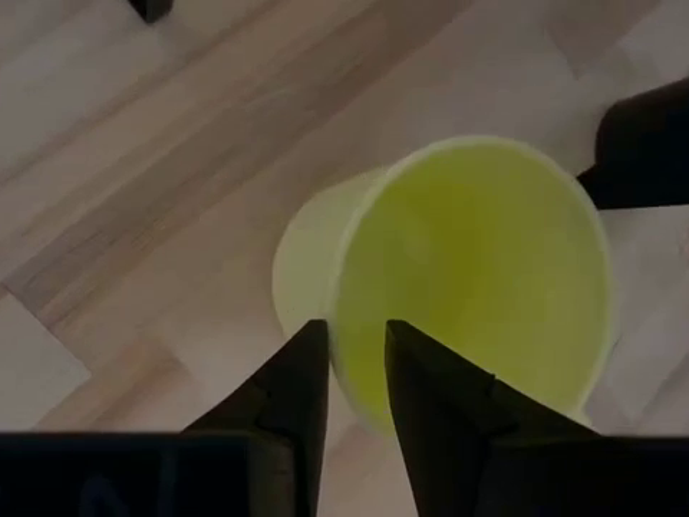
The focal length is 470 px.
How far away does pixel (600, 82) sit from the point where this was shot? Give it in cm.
25.9
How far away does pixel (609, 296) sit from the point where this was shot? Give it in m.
0.134
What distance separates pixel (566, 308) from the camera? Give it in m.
0.145
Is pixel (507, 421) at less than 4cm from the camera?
No
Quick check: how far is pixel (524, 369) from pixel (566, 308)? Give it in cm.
2.3
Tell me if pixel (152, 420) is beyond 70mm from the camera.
Yes
